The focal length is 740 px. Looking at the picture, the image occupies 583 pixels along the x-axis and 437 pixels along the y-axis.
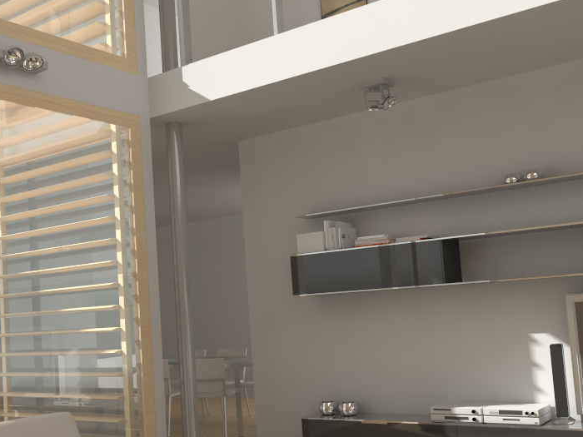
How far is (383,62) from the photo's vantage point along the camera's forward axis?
452 centimetres

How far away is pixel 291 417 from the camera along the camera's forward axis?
580 cm

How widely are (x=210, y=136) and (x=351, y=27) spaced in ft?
6.43

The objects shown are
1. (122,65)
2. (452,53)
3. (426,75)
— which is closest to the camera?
(452,53)

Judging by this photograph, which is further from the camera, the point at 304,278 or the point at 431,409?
the point at 304,278

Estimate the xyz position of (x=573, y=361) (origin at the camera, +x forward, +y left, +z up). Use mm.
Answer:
(4578, -1721, -877)

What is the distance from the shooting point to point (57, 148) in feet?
15.1

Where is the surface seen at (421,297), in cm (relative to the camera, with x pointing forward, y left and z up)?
(526, -91, -56)

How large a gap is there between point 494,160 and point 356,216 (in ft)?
3.59

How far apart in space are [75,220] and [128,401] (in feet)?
4.10

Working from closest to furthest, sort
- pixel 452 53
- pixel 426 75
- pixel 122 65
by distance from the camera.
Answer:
1. pixel 452 53
2. pixel 426 75
3. pixel 122 65

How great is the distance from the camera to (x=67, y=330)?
4.48 meters

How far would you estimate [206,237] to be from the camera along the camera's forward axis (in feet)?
37.3

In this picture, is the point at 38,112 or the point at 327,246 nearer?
the point at 38,112

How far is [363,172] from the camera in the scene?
5.58m

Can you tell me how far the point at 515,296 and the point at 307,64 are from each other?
2020mm

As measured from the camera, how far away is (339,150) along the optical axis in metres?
5.71

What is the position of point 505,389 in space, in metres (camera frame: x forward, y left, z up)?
(4.89, -1.40, -1.13)

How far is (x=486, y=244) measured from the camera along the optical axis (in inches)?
198

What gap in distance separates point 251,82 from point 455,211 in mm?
1656

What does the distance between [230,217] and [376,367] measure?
603 cm

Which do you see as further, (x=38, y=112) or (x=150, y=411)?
(x=150, y=411)

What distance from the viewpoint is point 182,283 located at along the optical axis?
5.34 meters
